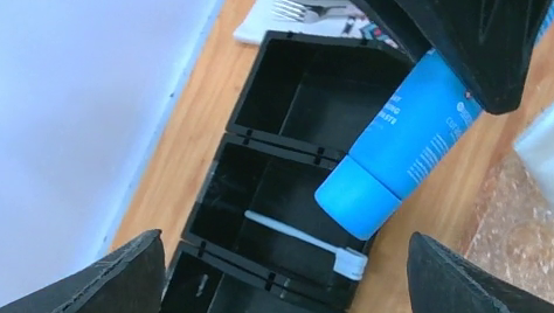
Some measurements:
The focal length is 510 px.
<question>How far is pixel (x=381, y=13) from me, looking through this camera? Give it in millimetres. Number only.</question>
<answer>185</answer>
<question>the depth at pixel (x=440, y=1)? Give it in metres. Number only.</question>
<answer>0.152</answer>
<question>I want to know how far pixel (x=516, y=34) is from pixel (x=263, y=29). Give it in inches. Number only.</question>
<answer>20.0</answer>
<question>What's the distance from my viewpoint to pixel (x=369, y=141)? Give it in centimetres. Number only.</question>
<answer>19.0</answer>
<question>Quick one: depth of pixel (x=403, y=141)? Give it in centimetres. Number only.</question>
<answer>18.5</answer>
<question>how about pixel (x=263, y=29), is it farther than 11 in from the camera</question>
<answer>yes</answer>
